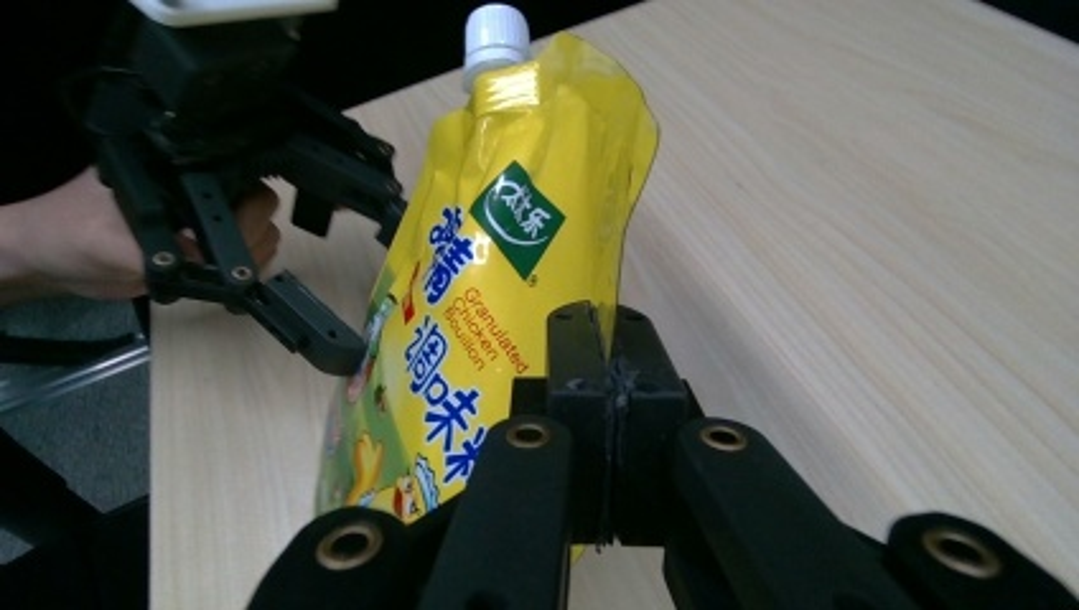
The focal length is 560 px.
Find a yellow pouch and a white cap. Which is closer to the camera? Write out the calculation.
Yellow pouch: at (505, 252), depth: about 11.2 cm
White cap: at (497, 29), depth: about 15.9 cm
Comparison: 11.2 < 15.9
Closer to the camera: yellow pouch
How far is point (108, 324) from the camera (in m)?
1.201
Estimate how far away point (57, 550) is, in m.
0.342
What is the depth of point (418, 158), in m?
0.377
